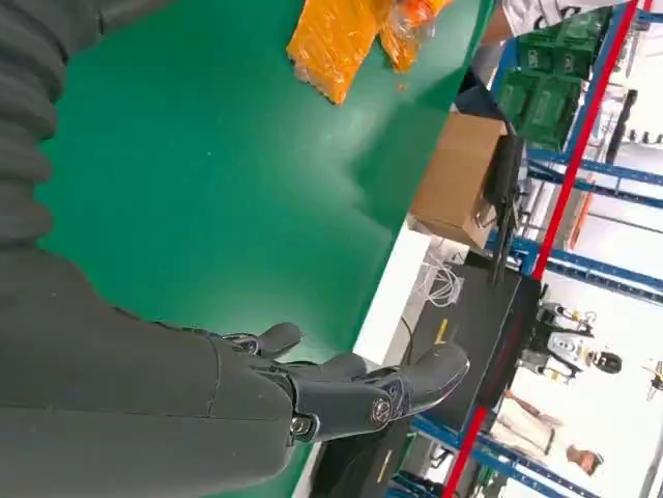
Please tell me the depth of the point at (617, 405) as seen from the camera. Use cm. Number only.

347.2

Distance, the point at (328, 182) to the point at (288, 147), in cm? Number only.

10.5

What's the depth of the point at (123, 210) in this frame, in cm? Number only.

35.8

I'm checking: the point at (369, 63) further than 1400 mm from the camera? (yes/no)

no

